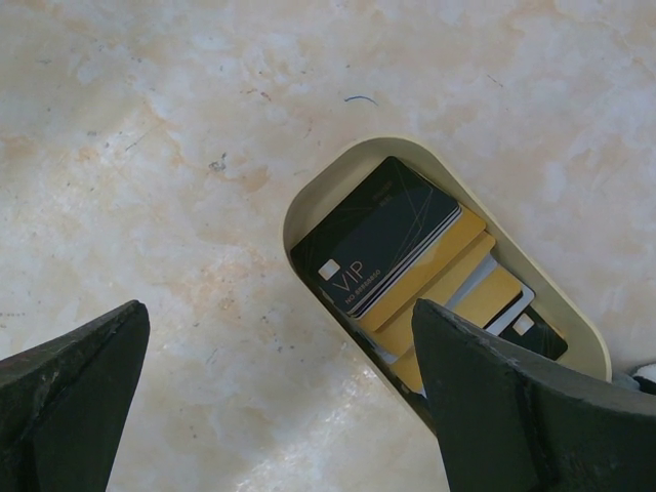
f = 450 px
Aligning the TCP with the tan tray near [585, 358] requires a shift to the right.
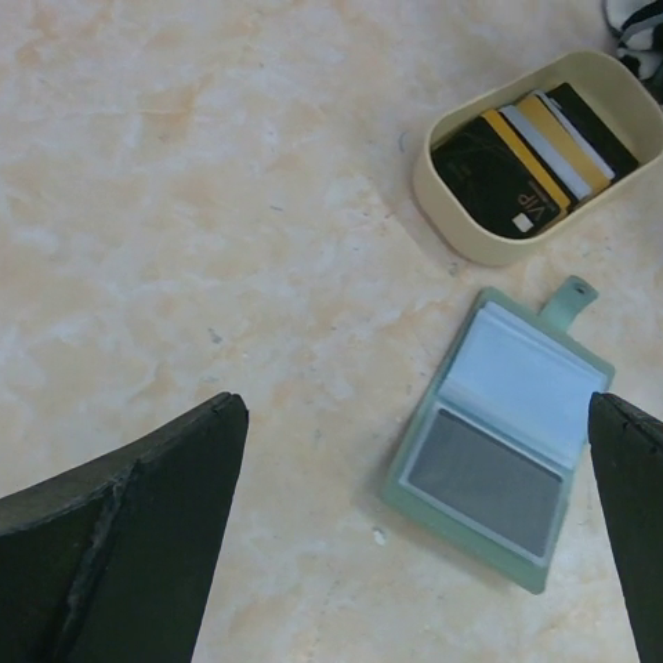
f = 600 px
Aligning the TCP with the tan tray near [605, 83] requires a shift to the right.
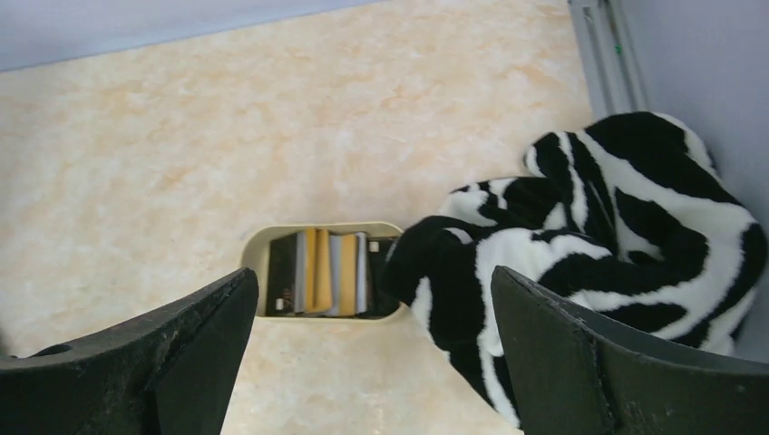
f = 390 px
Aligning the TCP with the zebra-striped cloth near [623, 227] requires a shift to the right.
